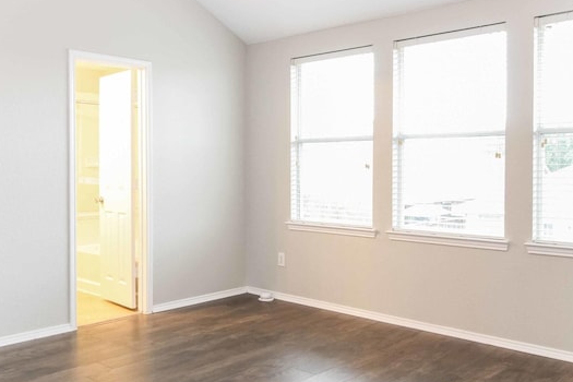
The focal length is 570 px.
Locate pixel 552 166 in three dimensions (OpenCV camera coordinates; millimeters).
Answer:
(1694, -156, 3653)

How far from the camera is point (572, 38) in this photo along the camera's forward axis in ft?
11.7

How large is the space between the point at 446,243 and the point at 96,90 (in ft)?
13.5

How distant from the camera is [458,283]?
4069 millimetres

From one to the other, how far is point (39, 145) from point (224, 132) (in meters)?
1.74

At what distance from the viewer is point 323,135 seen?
4.94 metres

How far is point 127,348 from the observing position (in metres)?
3.81

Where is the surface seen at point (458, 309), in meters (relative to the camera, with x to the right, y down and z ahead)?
(1.22, 0.84, 4.07)

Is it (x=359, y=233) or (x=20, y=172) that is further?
(x=359, y=233)

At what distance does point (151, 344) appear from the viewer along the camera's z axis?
391 centimetres

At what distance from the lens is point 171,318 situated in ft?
15.1

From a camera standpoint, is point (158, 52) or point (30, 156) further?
point (158, 52)

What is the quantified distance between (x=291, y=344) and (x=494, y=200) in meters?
1.69

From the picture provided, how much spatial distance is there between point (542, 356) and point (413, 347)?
0.81 m

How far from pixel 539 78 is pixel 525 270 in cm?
125

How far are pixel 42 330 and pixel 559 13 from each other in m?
4.03

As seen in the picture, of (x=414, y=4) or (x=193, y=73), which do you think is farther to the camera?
(x=193, y=73)

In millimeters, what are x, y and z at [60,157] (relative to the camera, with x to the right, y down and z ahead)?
(-1619, -239, 4098)

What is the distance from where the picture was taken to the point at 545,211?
3.70 meters

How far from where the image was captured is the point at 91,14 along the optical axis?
4234 mm

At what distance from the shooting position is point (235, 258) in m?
5.42
